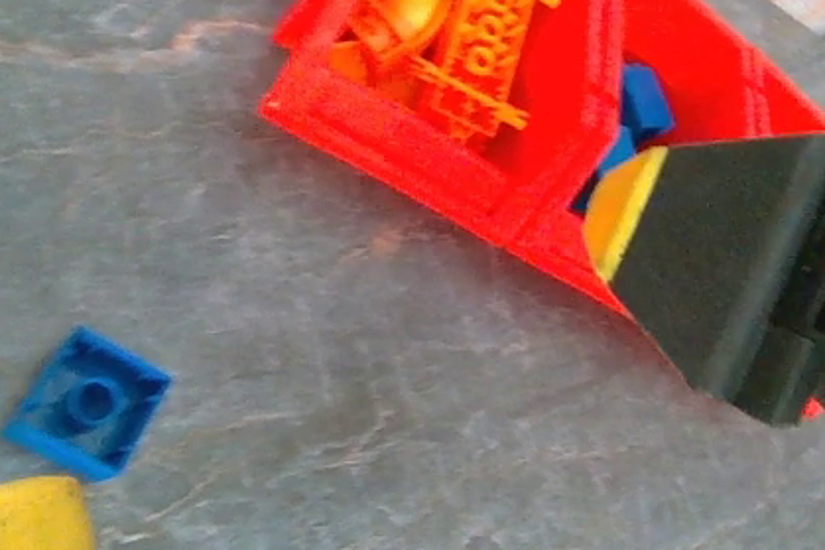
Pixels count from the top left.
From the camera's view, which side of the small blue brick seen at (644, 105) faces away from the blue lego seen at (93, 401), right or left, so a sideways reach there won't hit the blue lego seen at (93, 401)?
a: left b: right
b
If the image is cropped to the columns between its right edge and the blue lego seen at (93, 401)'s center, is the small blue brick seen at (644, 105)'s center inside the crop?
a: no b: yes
b
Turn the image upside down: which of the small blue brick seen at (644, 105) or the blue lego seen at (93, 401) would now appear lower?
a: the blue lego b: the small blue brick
b
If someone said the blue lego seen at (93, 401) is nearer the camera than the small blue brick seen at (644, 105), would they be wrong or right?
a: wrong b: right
b
